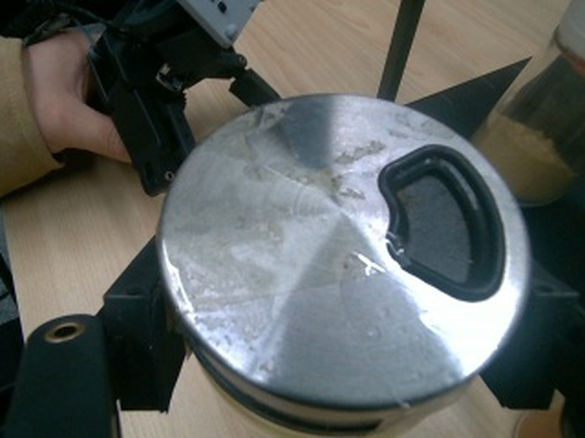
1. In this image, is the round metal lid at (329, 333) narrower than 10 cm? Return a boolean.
true
